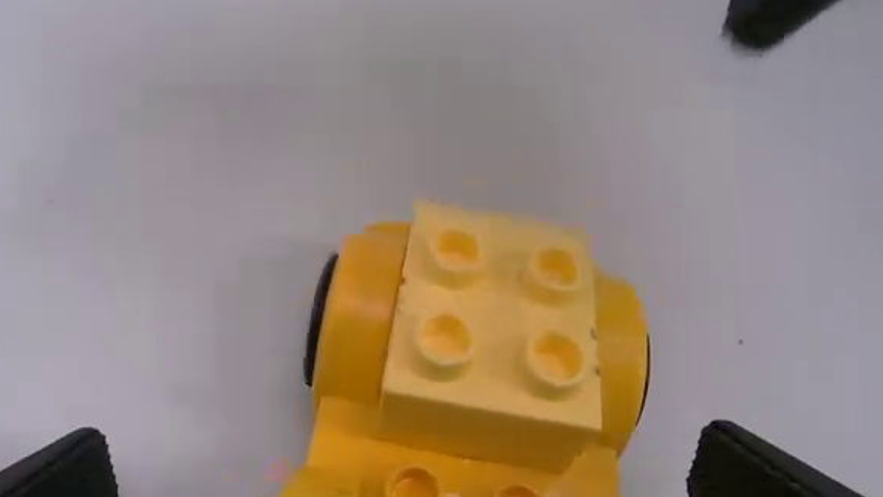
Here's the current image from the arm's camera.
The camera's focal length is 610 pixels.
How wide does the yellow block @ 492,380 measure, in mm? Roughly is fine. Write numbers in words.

thirty millimetres

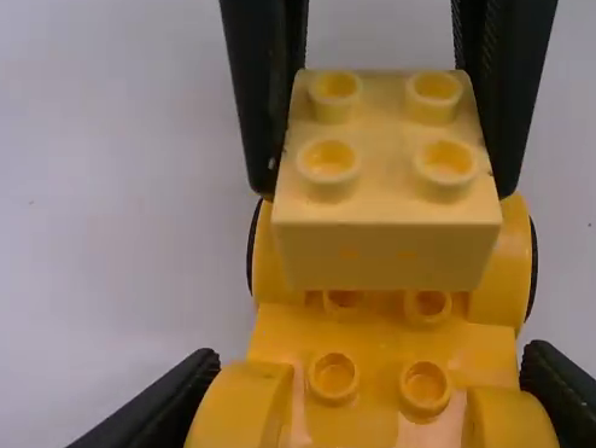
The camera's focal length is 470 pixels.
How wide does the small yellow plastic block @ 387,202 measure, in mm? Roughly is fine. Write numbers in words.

thirty-four millimetres

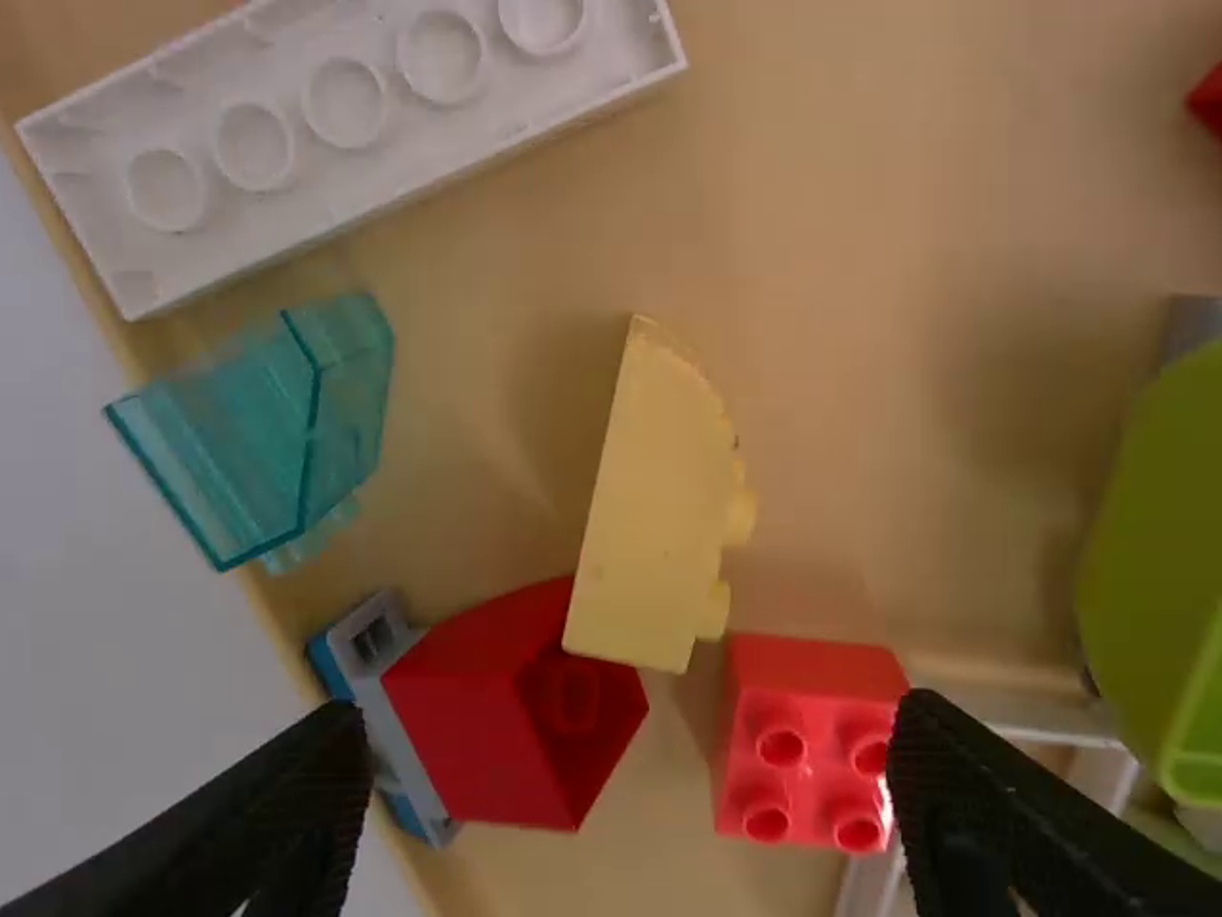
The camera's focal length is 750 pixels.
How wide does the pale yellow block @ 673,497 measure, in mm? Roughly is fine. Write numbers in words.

twenty-five millimetres

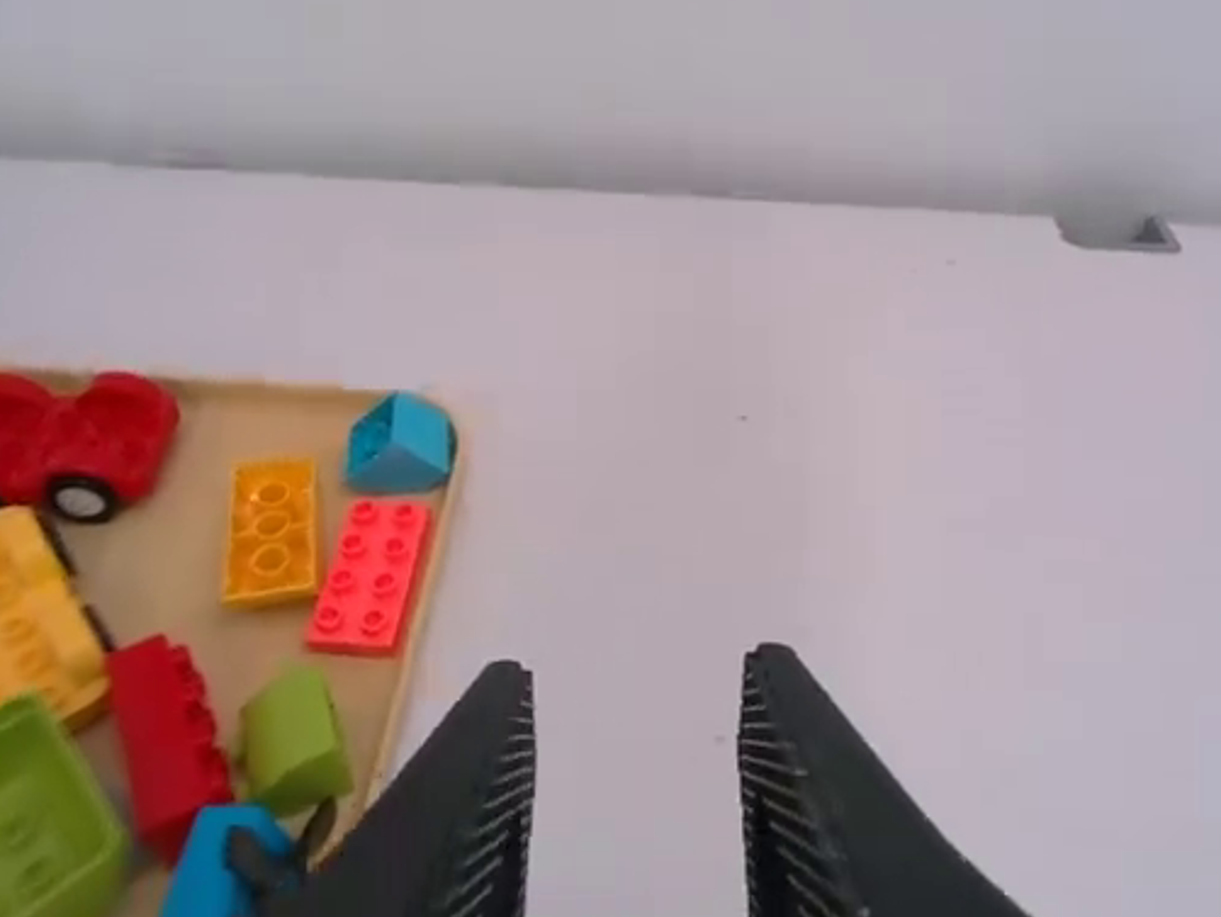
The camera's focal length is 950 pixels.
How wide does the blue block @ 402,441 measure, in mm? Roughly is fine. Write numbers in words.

forty-three millimetres

